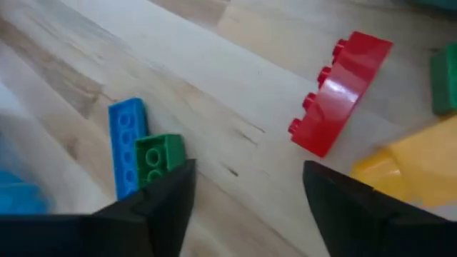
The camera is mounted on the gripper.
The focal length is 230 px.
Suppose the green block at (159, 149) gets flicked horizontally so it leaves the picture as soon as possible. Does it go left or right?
left
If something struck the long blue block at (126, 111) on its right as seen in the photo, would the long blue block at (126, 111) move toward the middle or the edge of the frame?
the edge
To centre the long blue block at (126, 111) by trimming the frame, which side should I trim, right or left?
right
